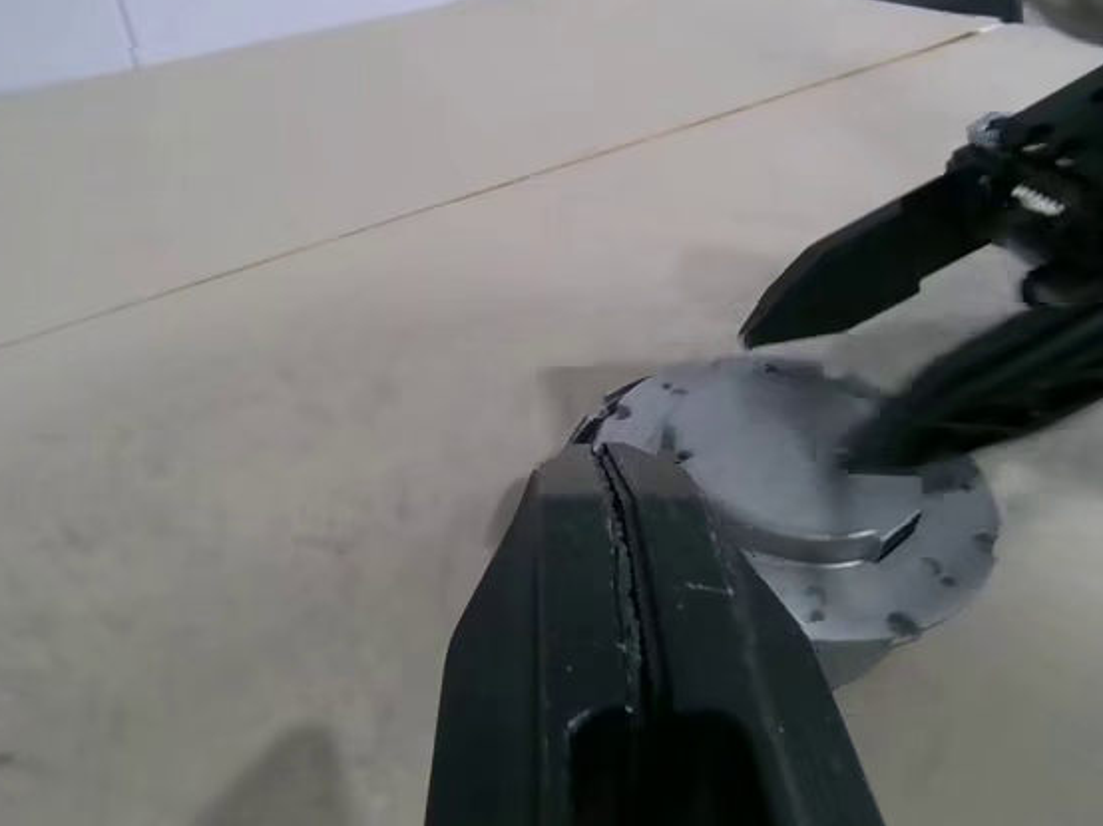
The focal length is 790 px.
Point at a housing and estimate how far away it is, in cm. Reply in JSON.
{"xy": [867, 606], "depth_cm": 15.9}
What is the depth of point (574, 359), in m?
0.28
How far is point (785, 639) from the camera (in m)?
0.06
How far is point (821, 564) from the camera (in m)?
0.17
